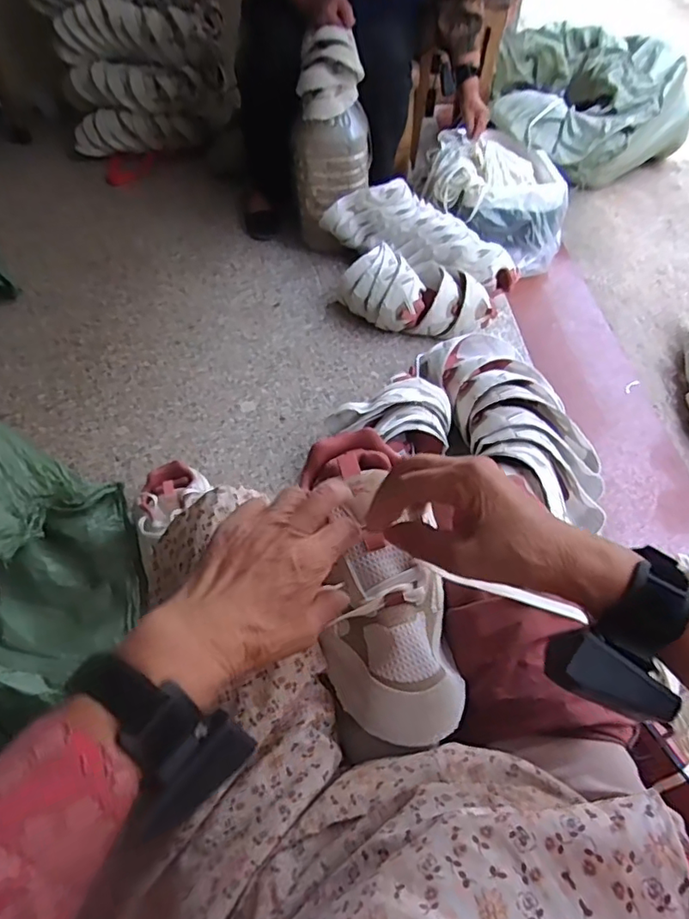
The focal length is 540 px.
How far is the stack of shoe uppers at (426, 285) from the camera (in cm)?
123.7
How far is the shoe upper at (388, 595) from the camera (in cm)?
42.6
